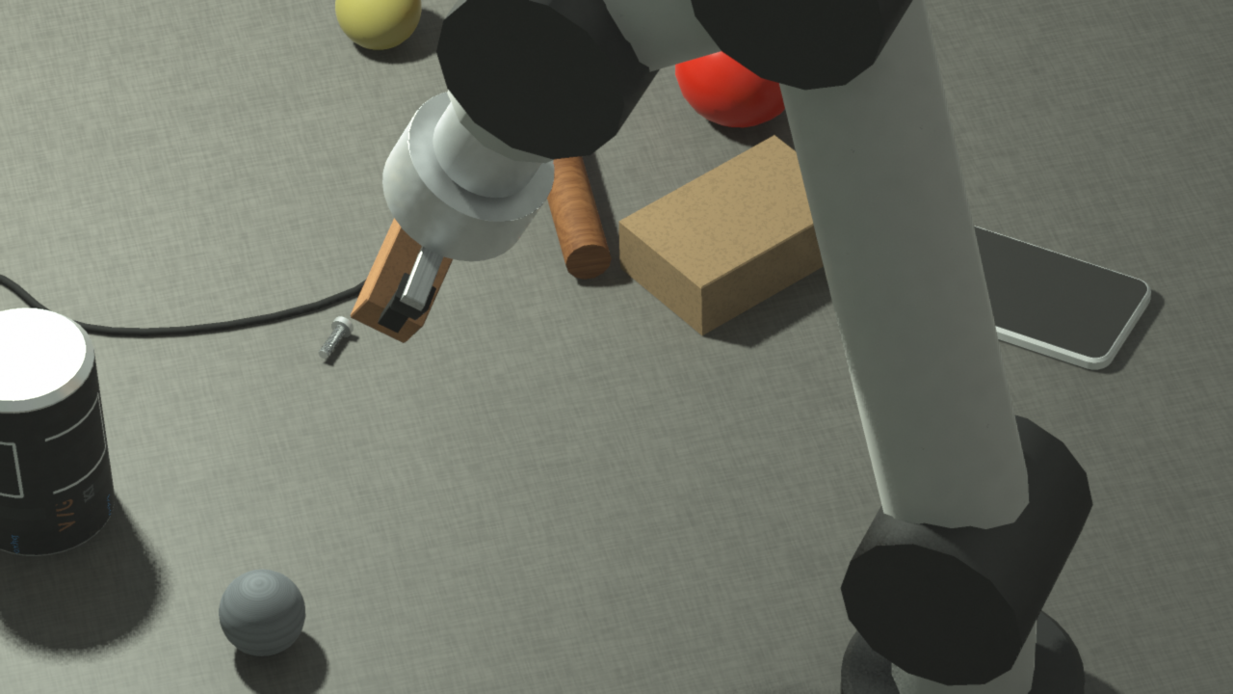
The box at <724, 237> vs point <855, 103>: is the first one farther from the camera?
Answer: Yep.
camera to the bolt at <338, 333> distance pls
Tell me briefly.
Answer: Somewhere near 2.45 m.
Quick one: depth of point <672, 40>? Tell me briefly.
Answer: Maybe 1.99 m.
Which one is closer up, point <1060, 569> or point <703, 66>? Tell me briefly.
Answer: Point <1060, 569> sits closer.
